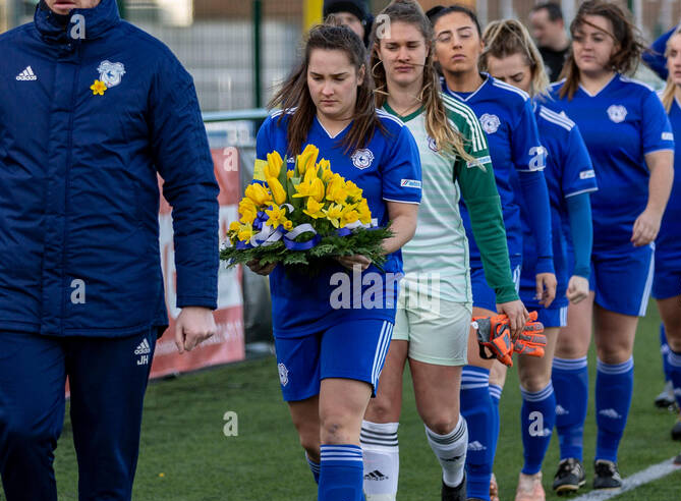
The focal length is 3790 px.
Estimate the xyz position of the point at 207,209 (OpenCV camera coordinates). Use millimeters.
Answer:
(-367, -113, 10440)

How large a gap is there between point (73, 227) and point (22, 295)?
0.81 ft

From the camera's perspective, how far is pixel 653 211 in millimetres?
15869

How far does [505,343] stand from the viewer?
45.4 ft

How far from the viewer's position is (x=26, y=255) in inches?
405

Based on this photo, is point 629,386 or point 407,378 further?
point 407,378

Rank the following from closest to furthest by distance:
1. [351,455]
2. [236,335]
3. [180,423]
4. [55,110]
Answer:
[55,110], [351,455], [180,423], [236,335]

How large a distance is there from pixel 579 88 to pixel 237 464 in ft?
9.33

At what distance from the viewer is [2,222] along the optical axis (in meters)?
10.4

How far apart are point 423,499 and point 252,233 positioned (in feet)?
14.8

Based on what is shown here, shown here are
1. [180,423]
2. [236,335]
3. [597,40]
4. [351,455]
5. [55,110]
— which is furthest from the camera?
[236,335]

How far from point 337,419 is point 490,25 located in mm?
4203

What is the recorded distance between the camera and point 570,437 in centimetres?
1660

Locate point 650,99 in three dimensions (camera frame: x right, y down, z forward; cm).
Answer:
(131, -64, 1604)

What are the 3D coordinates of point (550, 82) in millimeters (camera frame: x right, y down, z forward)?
(970, -775, 17544)

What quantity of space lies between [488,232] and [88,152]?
3.25 m

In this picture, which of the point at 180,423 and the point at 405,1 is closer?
the point at 405,1

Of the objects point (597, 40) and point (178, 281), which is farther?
point (597, 40)

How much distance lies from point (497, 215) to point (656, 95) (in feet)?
9.70

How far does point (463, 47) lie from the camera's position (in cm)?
1399

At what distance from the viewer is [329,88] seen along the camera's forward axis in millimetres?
11845

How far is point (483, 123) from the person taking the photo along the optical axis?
14221 millimetres

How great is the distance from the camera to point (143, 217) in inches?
412
